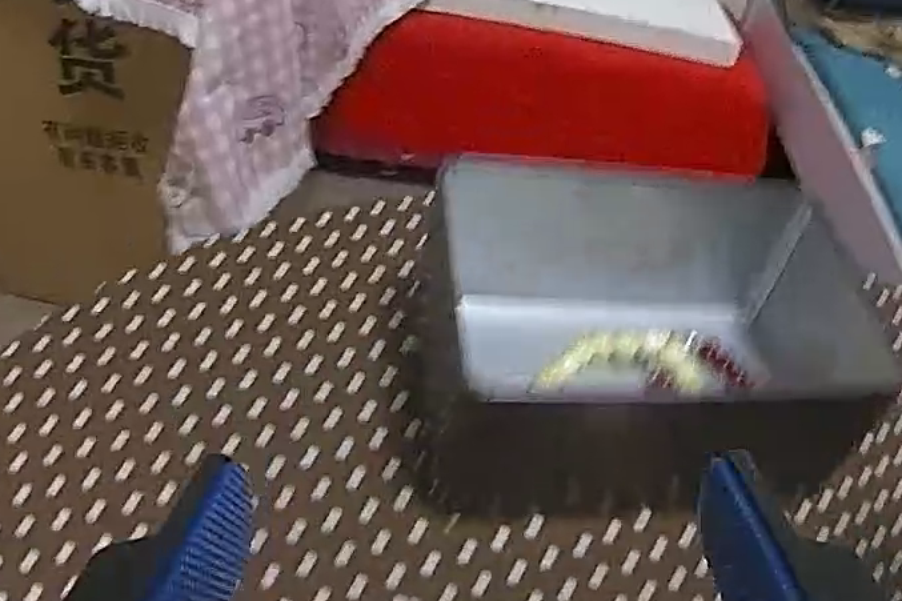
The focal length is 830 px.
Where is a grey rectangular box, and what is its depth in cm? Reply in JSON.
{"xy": [541, 257], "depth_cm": 30.2}
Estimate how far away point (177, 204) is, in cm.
81.7
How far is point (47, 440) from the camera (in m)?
0.24
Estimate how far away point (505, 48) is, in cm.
127.4
